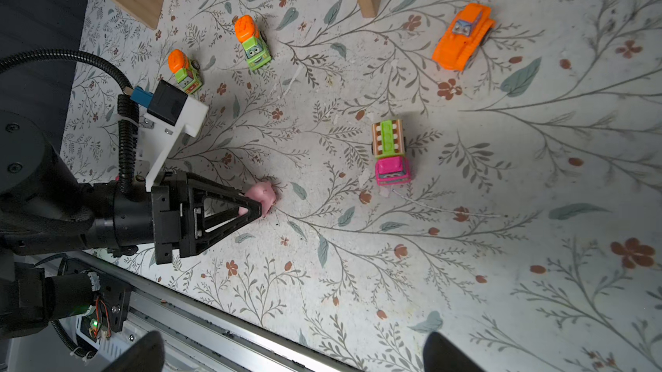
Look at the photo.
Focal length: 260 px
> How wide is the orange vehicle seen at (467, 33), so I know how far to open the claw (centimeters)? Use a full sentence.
The orange vehicle seen at (467, 33) is approximately 2.8 centimeters in width.
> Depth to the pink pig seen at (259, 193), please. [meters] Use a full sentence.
From the lens, the pink pig seen at (259, 193) is about 0.290 meters away.
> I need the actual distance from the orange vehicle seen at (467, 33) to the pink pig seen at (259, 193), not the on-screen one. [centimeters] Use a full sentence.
As the crow flies, the orange vehicle seen at (467, 33) to the pink pig seen at (259, 193) is 22.8 centimeters.
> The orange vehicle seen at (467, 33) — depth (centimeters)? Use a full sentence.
The distance between the lens and the orange vehicle seen at (467, 33) is 20.8 centimeters.
